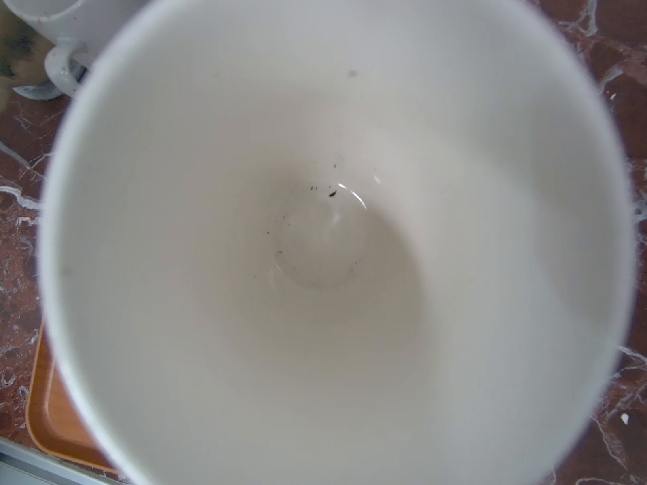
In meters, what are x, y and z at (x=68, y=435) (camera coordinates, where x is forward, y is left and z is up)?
(0.259, 0.254, -0.179)

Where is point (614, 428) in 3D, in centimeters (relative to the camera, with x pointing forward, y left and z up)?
(23.2, -23.5, -14.1)

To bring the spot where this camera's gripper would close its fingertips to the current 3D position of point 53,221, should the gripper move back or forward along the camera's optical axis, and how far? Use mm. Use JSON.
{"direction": "back", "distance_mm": 58}

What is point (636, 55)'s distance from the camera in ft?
0.830

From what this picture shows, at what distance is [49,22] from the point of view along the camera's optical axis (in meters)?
0.182

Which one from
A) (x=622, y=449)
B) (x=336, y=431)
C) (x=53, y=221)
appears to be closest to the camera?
(x=53, y=221)

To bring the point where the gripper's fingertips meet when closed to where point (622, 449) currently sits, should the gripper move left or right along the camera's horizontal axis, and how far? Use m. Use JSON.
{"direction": "right", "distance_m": 0.245}

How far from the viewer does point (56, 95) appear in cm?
28.8

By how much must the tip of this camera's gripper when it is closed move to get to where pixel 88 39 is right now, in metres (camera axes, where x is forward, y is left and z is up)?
(0.104, 0.171, 0.194)

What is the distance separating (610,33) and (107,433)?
1.343 feet

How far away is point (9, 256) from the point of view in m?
0.282

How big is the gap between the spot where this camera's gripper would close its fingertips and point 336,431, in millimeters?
40

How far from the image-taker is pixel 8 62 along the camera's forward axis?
23.6cm

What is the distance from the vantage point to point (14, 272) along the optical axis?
0.280 meters

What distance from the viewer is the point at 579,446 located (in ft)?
0.762

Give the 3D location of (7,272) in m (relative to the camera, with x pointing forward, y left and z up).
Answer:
(0.281, 0.343, -0.030)

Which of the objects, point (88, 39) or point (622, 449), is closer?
point (88, 39)

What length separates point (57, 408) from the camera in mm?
262

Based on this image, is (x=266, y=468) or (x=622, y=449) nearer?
(x=266, y=468)

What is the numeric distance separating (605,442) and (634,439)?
22mm

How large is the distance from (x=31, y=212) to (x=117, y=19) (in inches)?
8.77

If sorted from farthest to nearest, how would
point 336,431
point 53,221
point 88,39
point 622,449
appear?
point 622,449 > point 88,39 > point 336,431 > point 53,221

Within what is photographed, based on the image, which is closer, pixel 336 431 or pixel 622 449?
pixel 336 431

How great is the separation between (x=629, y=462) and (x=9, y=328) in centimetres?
58.7

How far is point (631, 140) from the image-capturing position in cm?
24.8

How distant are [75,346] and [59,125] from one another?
38.3 centimetres

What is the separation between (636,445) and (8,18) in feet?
2.010
